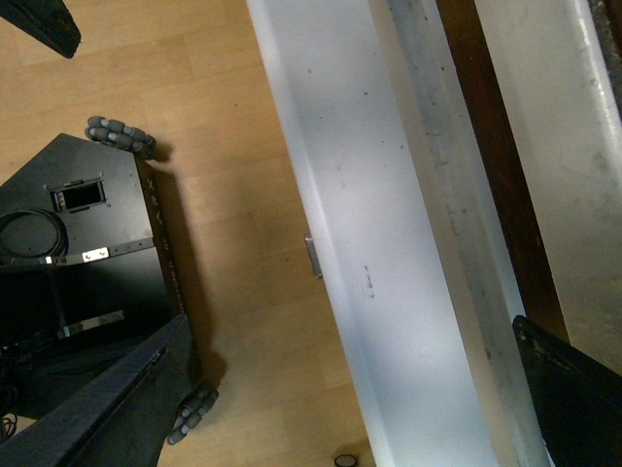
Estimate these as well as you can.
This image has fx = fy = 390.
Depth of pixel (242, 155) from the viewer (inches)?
38.8
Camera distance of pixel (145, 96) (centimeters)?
96.4
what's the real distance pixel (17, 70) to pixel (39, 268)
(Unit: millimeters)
534
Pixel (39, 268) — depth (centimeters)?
77.7
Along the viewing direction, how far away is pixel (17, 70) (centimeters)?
94.8
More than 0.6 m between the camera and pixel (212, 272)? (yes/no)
yes
